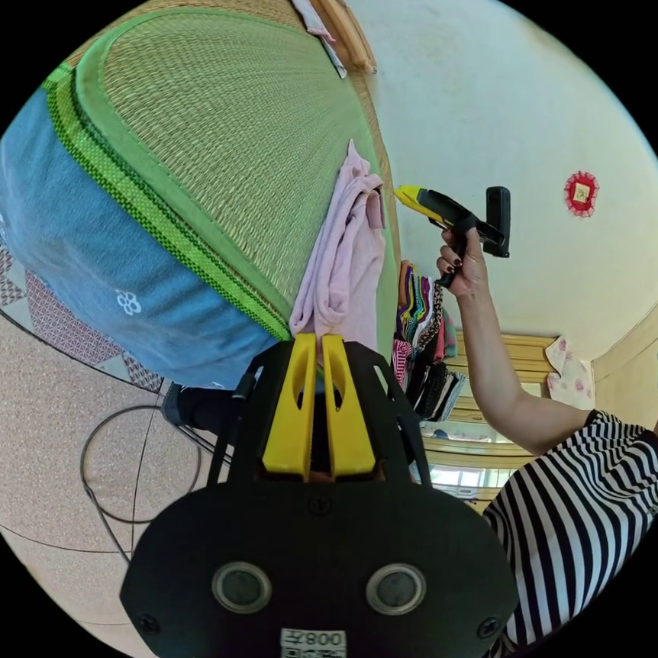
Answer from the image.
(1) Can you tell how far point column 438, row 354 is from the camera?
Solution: 164.5 cm
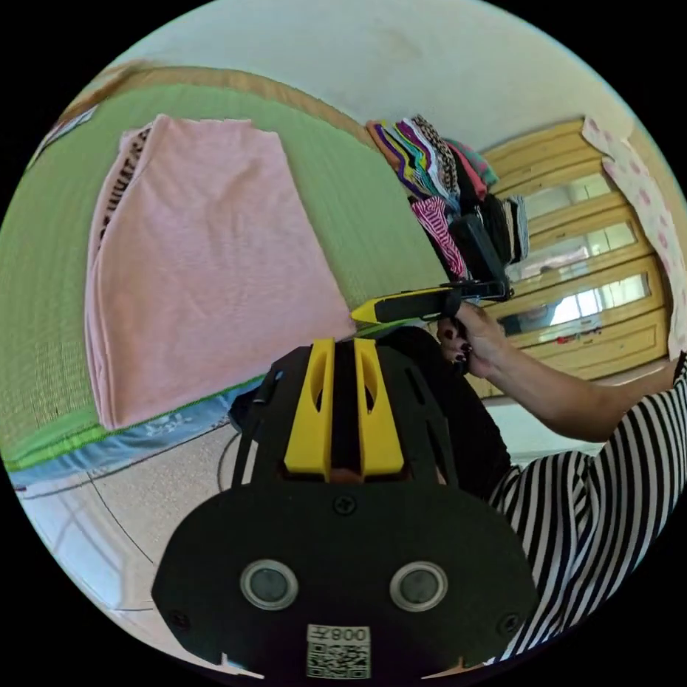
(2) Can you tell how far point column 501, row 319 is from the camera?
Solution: 139.6 cm
